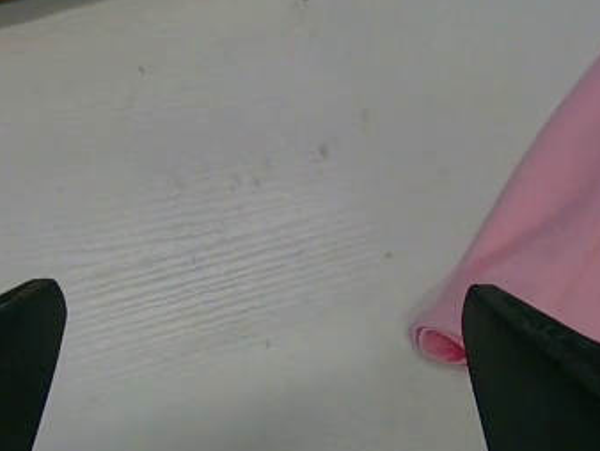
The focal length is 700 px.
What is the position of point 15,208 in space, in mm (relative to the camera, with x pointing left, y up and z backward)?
(139, 8, -336)

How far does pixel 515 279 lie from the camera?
0.351 m

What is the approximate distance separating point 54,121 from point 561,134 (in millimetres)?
264

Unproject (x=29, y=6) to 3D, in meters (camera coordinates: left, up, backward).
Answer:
(0.140, 0.113, -0.354)

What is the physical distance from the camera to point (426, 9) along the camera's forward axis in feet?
1.233

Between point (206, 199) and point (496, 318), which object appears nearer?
point (496, 318)

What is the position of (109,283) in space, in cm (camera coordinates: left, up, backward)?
(9.2, -2.8, -33.4)

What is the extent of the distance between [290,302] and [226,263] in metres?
0.037

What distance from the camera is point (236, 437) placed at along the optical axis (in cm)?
32.8

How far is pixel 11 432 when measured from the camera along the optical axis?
12.4 centimetres

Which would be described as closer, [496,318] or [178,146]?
[496,318]

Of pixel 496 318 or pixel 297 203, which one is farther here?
pixel 297 203

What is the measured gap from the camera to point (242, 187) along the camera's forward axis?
1.144 feet

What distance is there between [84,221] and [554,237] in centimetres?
23.8

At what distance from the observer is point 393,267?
350 mm

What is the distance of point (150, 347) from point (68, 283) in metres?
0.050

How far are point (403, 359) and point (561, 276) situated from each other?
93 millimetres

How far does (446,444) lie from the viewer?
33.7cm

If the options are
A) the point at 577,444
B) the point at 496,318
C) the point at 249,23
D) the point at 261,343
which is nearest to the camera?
the point at 577,444

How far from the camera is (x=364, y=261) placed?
34.9 centimetres

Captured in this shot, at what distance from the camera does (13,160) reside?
0.340 metres

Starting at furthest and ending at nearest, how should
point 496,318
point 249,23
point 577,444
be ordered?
1. point 249,23
2. point 496,318
3. point 577,444

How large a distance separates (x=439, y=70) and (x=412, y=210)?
0.257ft
